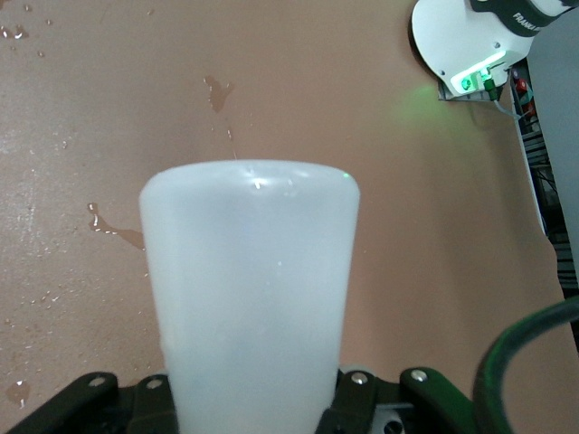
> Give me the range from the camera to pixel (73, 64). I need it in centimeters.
Roughly 31.2 cm.
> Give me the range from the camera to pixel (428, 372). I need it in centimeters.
Roughly 10.6 cm.
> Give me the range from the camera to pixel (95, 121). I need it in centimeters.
Roughly 31.4 cm.
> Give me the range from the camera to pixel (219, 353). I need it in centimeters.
Roughly 10.1 cm.
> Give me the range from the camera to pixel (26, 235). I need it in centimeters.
Roughly 27.9 cm.
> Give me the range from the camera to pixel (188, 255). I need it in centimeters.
Roughly 10.4 cm.
